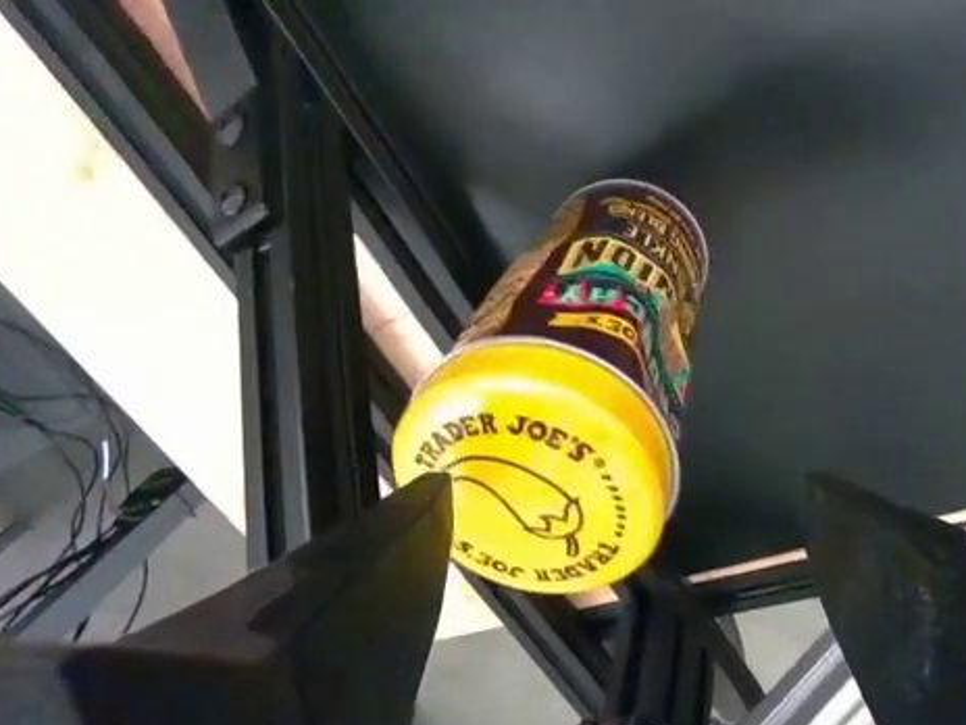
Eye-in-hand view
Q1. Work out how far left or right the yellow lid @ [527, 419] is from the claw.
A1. 0.6 in to the left.

